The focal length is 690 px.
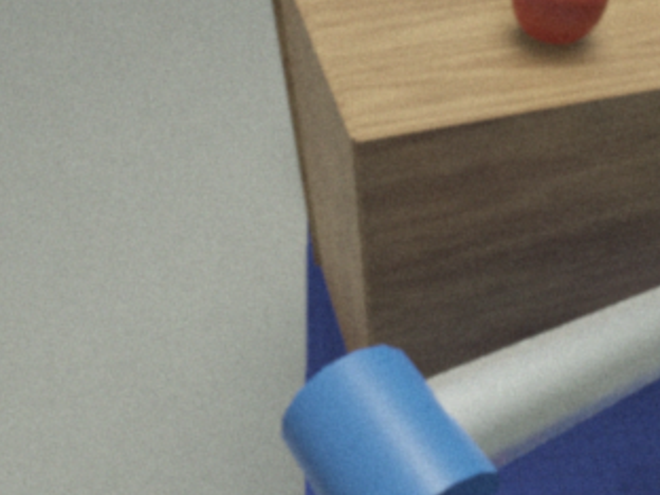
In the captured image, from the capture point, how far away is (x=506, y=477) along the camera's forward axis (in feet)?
2.457

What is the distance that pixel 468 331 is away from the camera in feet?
2.139

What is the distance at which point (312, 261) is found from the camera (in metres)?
1.011

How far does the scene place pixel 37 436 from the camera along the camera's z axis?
5.720ft

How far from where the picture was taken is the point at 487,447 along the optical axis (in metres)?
0.268

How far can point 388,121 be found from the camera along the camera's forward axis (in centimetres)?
47.9

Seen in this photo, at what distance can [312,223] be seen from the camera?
0.939 metres

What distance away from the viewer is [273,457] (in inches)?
64.30

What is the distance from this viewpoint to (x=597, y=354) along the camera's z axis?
1.037ft
